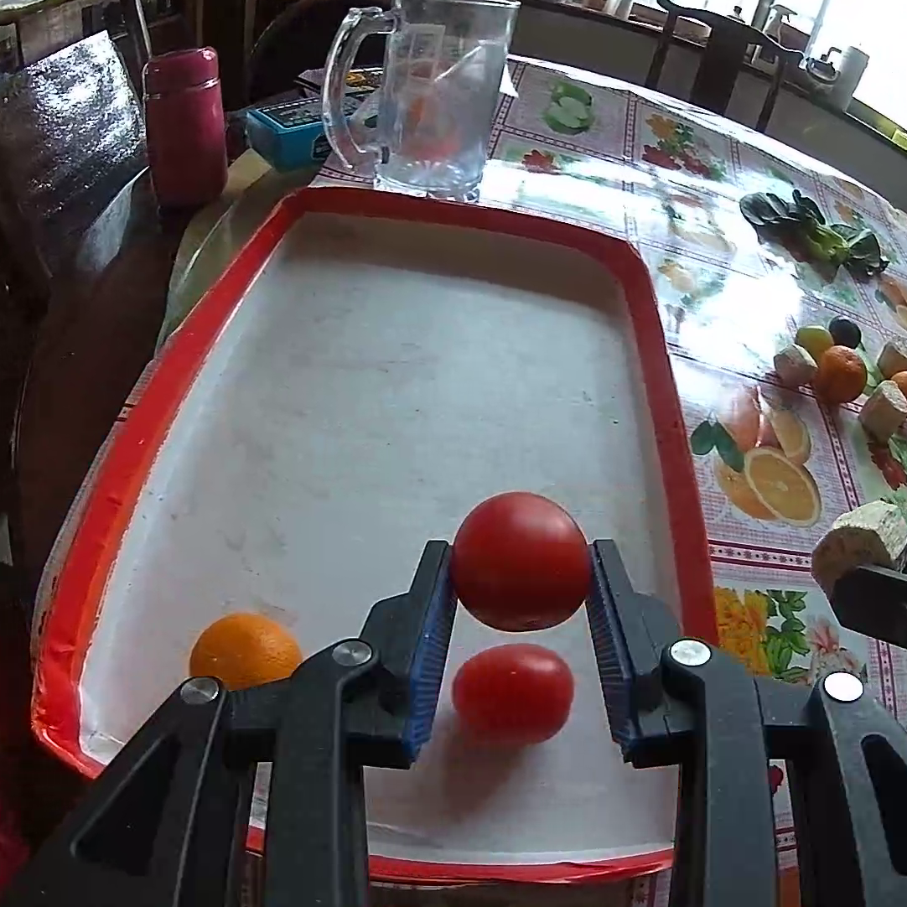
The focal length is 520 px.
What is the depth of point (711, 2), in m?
1.20
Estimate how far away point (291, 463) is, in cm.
18.4
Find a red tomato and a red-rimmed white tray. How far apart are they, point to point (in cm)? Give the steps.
Red tomato: pixel (518, 554), depth ≈ 10.5 cm
Red-rimmed white tray: pixel (387, 361), depth ≈ 22.8 cm
Difference across the image ≈ 8.0 cm
Depth difference = 22.8 − 10.5 = 12.3 cm
Distance = √(difference across the image² + depth difference²) = √(8.0² + 12.3²) = 14.7 cm
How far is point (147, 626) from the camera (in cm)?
13.0
